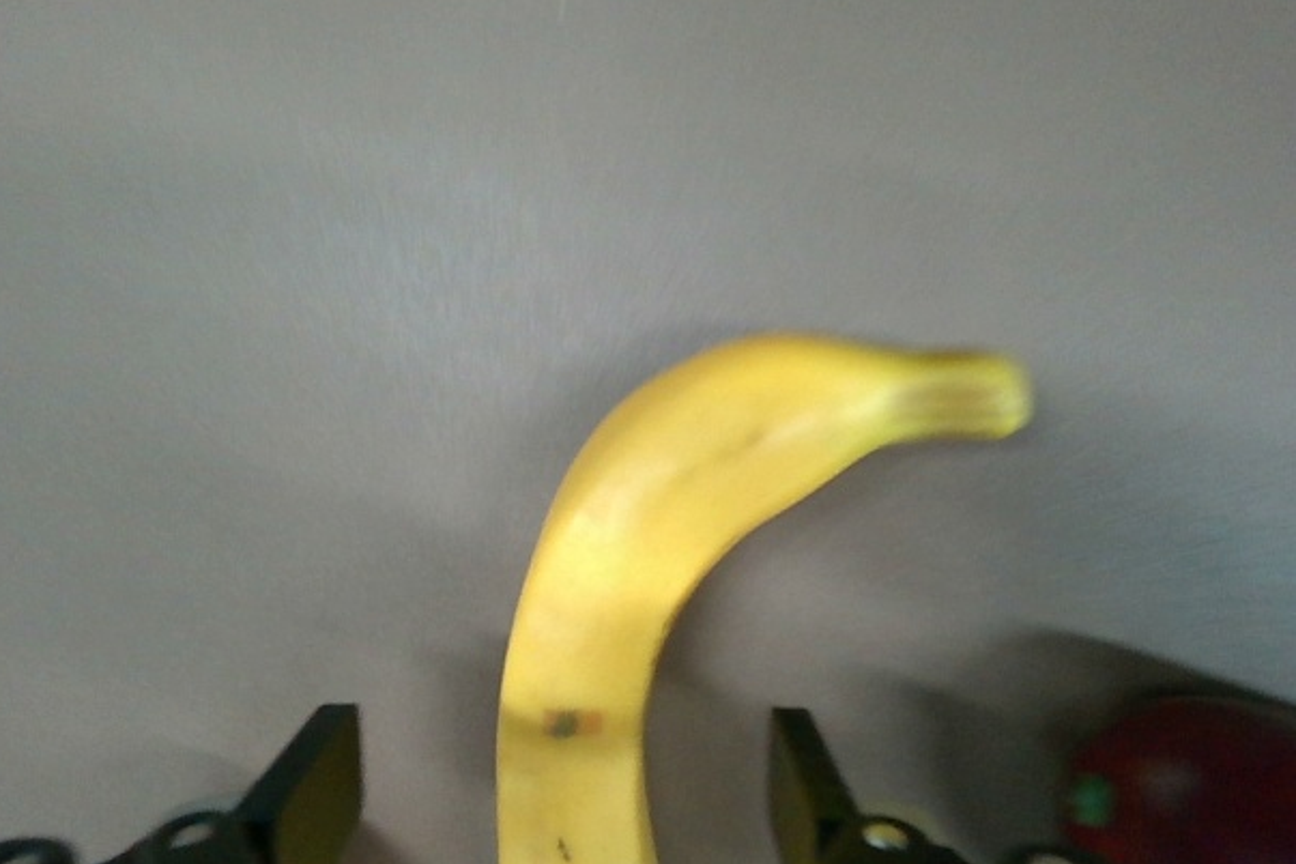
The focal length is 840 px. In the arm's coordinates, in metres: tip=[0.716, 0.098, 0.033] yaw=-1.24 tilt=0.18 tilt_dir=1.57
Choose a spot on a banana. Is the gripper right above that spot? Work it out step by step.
Banana: at (740, 430)
Going straight down, the gripper lands at: (562, 764)
Gap right in the image ~ 0.035 m
Gap up in the image ~ 0.065 m
Image right, in the arm's axes = (cos(yaw), sin(yaw)) = (cos(-1.24), sin(-1.24)) = (0.325, -0.946)
Image up, in the arm's axes = (-sin(yaw), cos(yaw)) = (0.946, 0.325)
Move = gap right * image right + gap up * image up = 0.035 * (0.325, -0.946) + 0.065 * (0.946, 0.325) = (0.073, -0.012) m
New position = tip + move = (0.716, 0.098) + (0.073, -0.012) = (0.789, 0.086) m
Distance to move = sqrt(0.073**2 + (-0.012)**2) = 0.074 m
Lined up (within 0.02 m)? 0.074 >= 0.02, so no
